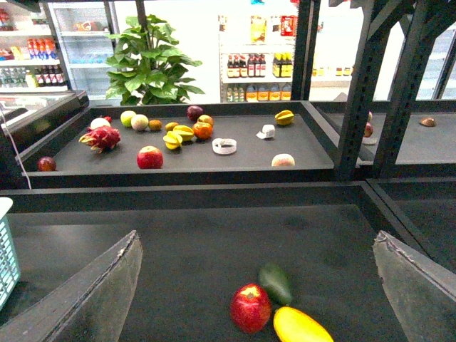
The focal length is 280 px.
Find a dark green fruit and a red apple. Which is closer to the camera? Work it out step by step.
Dark green fruit: at (273, 278), depth ≈ 57.5 cm
Red apple: at (149, 158), depth ≈ 101.4 cm
Comparison: 57.5 < 101.4
Closer to the camera: dark green fruit
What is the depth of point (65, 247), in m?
0.71
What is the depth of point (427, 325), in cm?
7.6
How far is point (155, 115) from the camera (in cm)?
155.8
